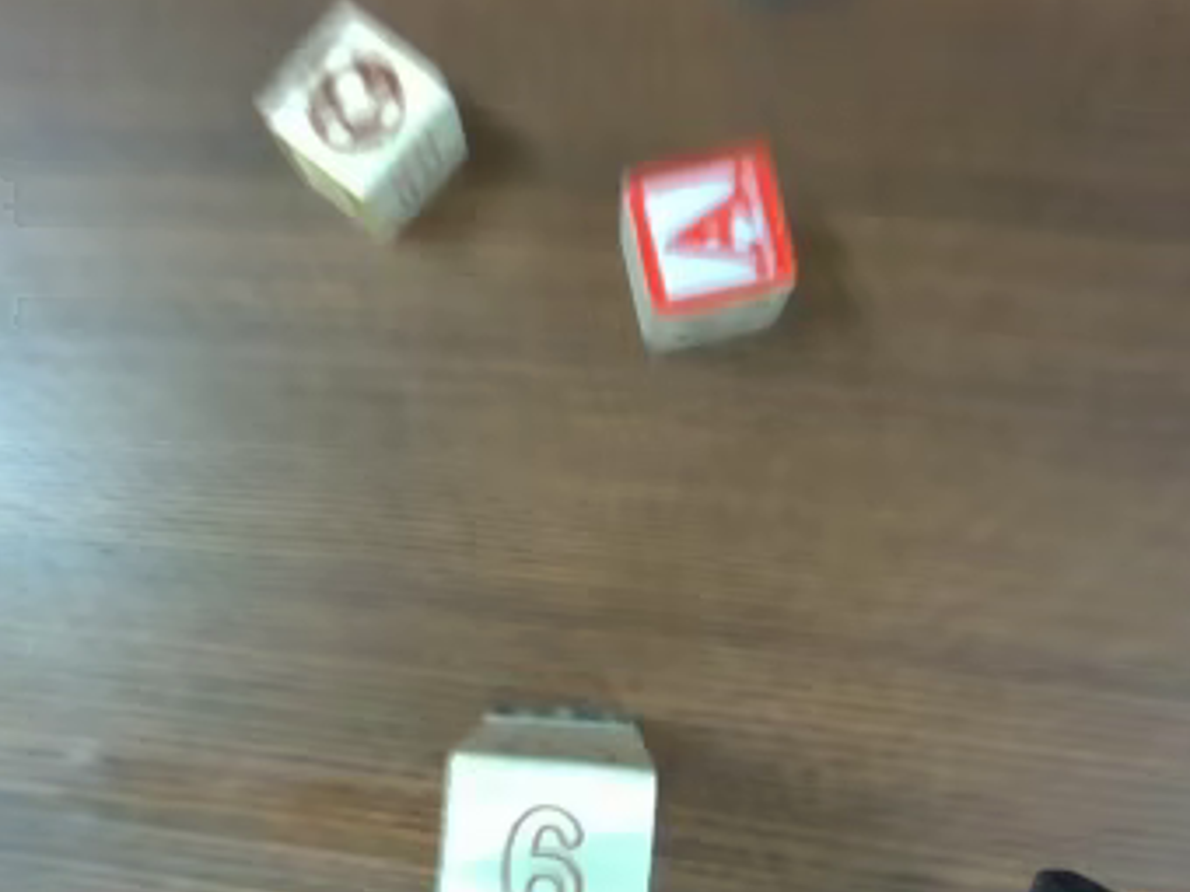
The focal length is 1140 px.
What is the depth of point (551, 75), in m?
0.271
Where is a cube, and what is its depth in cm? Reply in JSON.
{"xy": [551, 774], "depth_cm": 16.7}
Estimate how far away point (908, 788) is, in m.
0.246
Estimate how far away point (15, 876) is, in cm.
26.7
